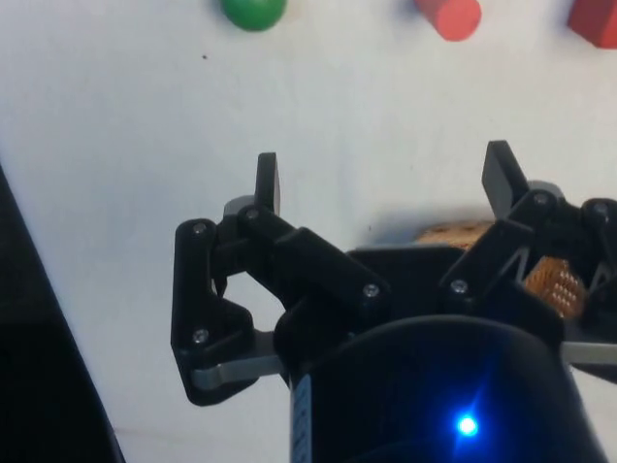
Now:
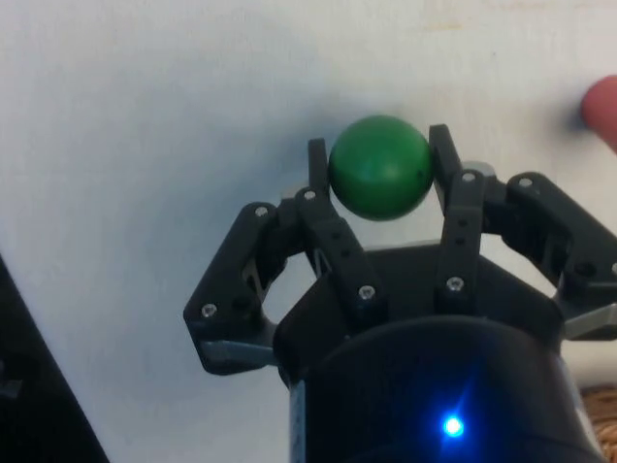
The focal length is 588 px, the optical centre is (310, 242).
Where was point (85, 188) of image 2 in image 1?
[50, 38]
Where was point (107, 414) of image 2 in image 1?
[57, 245]
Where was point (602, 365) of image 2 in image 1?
[436, 205]
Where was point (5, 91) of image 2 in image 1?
out of view
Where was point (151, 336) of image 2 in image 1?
[97, 172]
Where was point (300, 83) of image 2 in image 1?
out of view
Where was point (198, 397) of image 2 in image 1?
[134, 230]
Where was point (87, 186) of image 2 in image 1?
[52, 37]
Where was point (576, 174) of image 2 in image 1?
[412, 47]
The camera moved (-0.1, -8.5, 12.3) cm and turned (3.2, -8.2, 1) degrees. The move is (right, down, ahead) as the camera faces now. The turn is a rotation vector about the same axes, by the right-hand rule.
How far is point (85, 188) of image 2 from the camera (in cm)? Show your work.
Match in image 1: (50, 38)
Lens distortion: small
Without the rotation = (50, 38) rotated by (-3.2, 8.2, -1) degrees = (146, 87)
Disparity in y = 87 - 188 = -101 px
Pixels from centre = 87 - 242 = -155 px
Depth = (focal length * move down - pixels from centre * move ahead) / disparity = (588 * (-8.5) - (-155) * 12.3) / (-101) = (-4998 - (-1906.5)) / (-101) = -3091.5 / (-101) = 30.6 cm
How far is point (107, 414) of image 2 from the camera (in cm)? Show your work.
Match in image 1: (57, 245)
Lens distortion: small
Without the rotation = (57, 245) rotated by (-3.2, 8.2, -1) degrees = (152, 280)
Disparity in y = 280 - 414 = -134 px
Pixels from centre = 280 - 242 = 38 px
Depth = (focal length * move down - pixels from centre * move ahead) / disparity = (588 * (-8.5) - 38 * 12.3) / (-134) = (-4998 - 467.4) / (-134) = -5465.4 / (-134) = 40.8 cm
